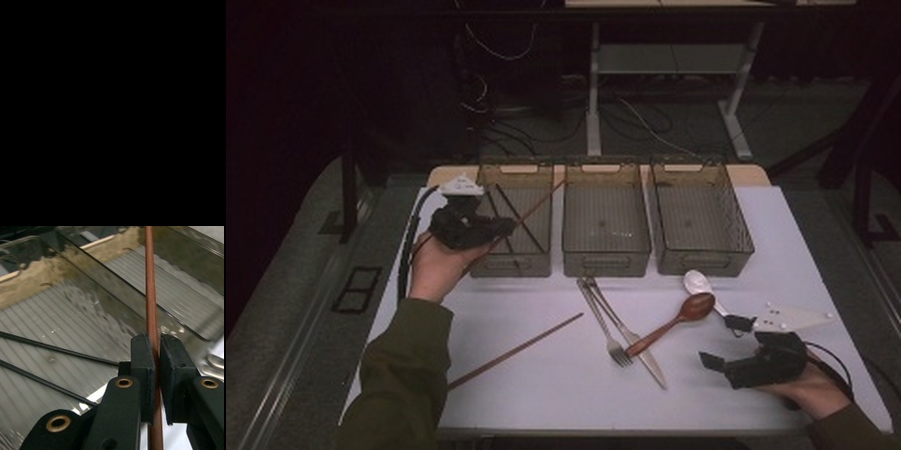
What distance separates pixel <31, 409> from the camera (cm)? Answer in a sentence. Pixel <31, 409> sits about 21.7 cm away.
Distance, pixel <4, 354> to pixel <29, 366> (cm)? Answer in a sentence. They're about 3.6 cm apart.
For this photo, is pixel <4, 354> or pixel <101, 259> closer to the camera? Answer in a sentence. The closer one is pixel <4, 354>.
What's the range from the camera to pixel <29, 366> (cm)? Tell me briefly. Around 24.5 cm.
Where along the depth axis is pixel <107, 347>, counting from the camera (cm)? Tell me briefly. Approximately 26.1 cm.
